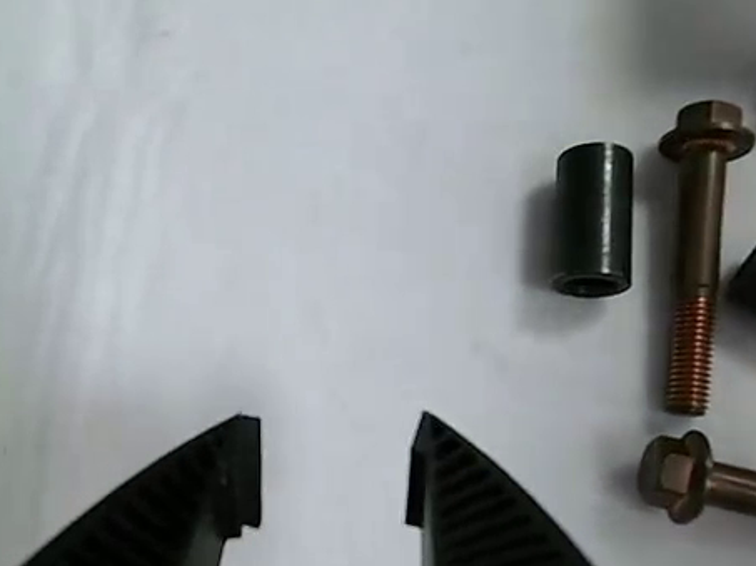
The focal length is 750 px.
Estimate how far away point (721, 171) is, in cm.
17.9
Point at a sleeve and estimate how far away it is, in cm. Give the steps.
Pixel: (593, 217)
Edge pixels: (591, 298), (595, 143)
Span in pixels = √((595 - 591)² + (298 - 143)²) = 155 px
Physical span ≈ 3.7 cm
Distance from the camera = focal length × physical span / span in pixels = 750 × 3.7 / 155 = 17.9 cm
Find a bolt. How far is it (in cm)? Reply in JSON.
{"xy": [696, 251], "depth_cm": 17.6}
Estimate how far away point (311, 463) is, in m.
0.191
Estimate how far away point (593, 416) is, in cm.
18.3
